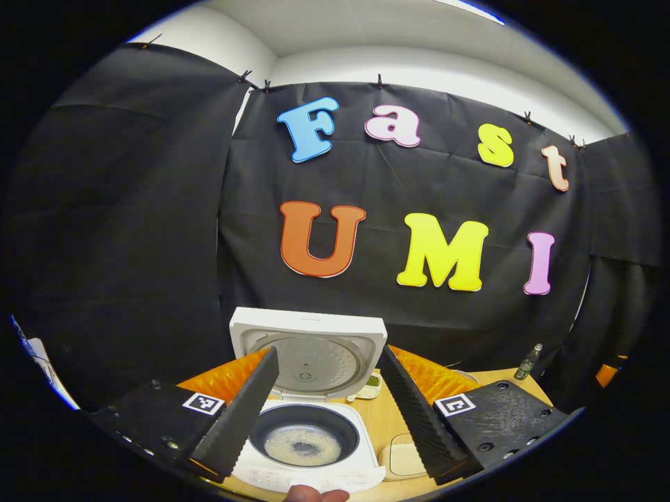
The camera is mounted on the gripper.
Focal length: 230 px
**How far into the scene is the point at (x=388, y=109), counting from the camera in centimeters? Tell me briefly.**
The point at (x=388, y=109) appears at a camera distance of 70.7 centimetres.

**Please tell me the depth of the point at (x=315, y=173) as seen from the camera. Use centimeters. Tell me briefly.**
Along the camera's viewing axis, the point at (x=315, y=173) is 78.4 centimetres out.

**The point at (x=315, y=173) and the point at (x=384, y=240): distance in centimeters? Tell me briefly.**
As the crow flies, the point at (x=315, y=173) to the point at (x=384, y=240) is 38.0 centimetres.

